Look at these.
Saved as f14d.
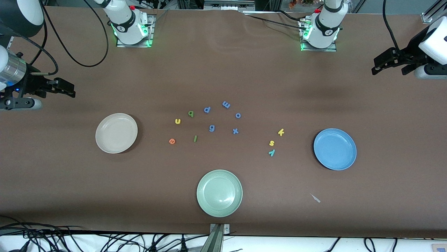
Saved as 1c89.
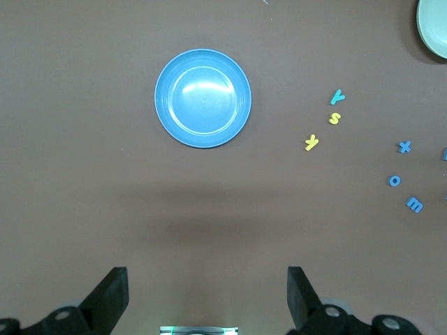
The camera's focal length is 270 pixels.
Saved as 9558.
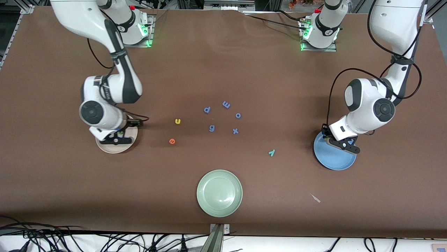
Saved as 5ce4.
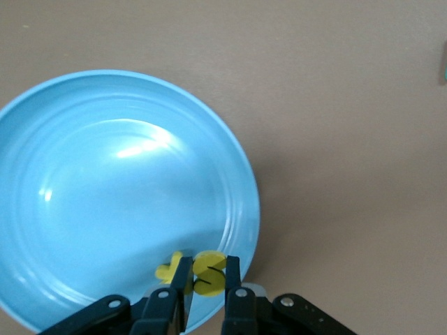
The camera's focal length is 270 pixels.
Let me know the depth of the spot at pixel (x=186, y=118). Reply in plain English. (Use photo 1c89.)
Depth: 22.7 inches.
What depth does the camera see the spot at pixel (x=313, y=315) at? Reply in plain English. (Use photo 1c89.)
Depth: 4.2 inches.
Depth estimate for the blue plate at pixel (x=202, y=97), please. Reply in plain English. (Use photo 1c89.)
22.5 inches from the camera.
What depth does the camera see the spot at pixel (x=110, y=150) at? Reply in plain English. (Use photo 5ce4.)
About 7.8 inches.
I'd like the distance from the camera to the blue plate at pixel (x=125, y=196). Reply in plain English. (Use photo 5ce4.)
Roughly 8.0 inches from the viewpoint.
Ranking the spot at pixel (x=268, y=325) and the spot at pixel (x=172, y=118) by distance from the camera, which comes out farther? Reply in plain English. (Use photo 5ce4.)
That would be the spot at pixel (x=172, y=118).
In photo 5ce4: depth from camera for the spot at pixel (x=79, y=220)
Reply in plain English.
Estimated at 7.9 inches.
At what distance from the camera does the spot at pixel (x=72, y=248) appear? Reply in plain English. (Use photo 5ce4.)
Maybe 8.0 inches.
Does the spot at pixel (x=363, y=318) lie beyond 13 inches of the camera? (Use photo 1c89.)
yep
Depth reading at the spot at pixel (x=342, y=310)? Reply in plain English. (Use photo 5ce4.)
Looks like 9.2 inches.
